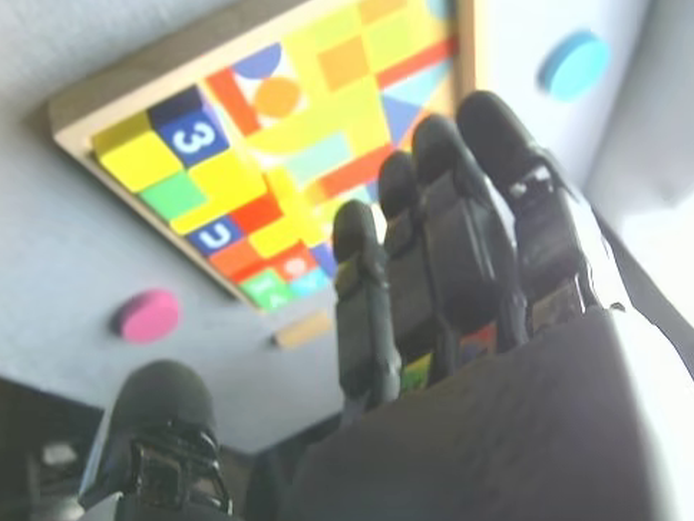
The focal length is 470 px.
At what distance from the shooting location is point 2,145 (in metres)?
0.264

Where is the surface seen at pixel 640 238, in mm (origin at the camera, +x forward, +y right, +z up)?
(509, 331, 25)

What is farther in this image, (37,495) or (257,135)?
(37,495)

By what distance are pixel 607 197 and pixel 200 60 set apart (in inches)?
18.30

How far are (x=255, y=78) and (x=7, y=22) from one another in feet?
0.362

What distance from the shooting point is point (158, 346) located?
449 mm

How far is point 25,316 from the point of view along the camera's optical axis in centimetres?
35.9

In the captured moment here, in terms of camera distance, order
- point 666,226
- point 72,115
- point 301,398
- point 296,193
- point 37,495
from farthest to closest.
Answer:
point 37,495
point 301,398
point 666,226
point 296,193
point 72,115

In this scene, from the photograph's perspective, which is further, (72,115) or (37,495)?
(37,495)

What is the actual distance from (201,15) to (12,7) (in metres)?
0.078

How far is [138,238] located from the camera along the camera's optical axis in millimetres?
345

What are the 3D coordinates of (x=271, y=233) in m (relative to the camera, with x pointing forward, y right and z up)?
(0.342, -0.052, 0.019)

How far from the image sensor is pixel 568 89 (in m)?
0.382

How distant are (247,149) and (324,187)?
0.226 feet

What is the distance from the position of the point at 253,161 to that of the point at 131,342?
19.8cm

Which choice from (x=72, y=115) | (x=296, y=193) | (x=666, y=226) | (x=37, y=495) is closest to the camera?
(x=72, y=115)

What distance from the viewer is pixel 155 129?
25.1cm

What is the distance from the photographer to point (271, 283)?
0.388 meters

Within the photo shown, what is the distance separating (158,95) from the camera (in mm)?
243

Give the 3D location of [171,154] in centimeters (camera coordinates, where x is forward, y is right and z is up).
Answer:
(26.3, -9.1, 5.4)

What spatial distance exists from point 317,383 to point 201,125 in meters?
0.488

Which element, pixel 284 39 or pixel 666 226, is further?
pixel 666 226

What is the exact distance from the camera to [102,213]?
0.319m
